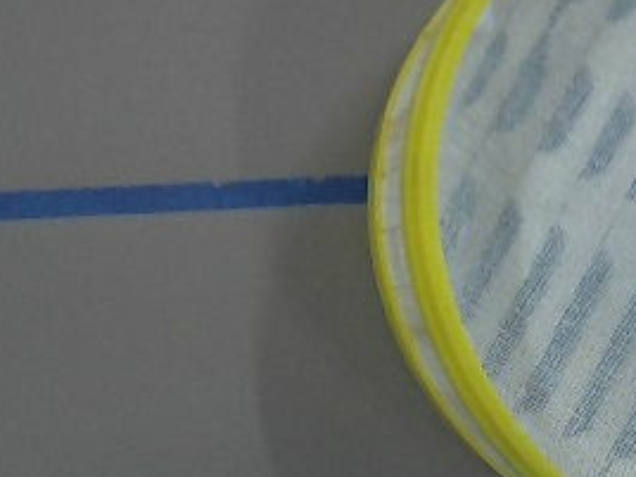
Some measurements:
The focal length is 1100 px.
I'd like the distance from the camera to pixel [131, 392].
314 mm.
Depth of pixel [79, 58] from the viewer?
319 mm.
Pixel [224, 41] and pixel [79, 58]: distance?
43 mm.
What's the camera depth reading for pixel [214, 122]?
321 mm.
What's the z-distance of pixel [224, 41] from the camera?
324 mm.
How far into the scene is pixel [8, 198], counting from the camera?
316 mm.
